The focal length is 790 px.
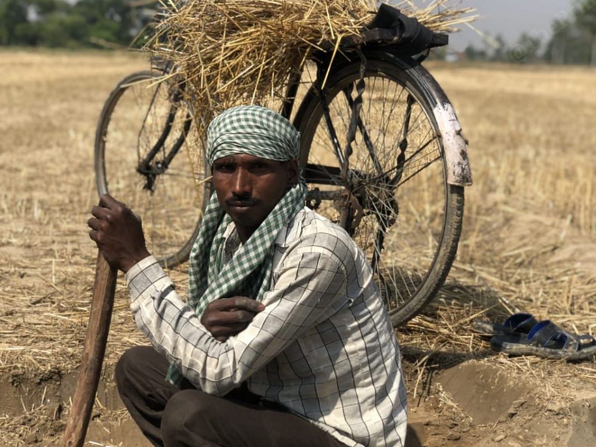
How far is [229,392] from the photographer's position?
2.46 m

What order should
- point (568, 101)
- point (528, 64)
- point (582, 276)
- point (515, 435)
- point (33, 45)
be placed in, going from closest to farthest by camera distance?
point (515, 435), point (582, 276), point (568, 101), point (528, 64), point (33, 45)

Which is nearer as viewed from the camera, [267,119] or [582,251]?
[267,119]

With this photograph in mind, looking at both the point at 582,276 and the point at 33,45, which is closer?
the point at 582,276

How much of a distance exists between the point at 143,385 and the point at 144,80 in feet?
6.99

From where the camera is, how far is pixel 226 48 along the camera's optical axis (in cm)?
335

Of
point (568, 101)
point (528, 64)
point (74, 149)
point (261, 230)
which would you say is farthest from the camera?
point (528, 64)

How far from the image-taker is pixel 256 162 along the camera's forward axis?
227 centimetres

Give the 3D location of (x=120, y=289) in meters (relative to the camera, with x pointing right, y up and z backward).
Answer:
(-0.93, -0.35, -4.09)

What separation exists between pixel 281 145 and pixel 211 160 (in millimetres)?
236

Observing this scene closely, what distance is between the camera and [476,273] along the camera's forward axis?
466 centimetres

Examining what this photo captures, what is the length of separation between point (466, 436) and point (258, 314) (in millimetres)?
1475

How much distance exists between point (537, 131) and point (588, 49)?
203 ft

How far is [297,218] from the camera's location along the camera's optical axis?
2.26 meters

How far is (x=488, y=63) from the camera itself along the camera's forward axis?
48.4 metres

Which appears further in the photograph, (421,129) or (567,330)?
(567,330)

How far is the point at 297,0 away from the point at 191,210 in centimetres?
287

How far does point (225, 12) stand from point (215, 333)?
5.23ft

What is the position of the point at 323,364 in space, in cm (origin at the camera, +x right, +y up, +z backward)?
(8, -41, -228)

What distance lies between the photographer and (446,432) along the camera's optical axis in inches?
129

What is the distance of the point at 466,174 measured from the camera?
303 cm

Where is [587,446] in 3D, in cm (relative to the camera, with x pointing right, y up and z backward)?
(111, -85, -302)

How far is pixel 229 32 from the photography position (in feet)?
11.1
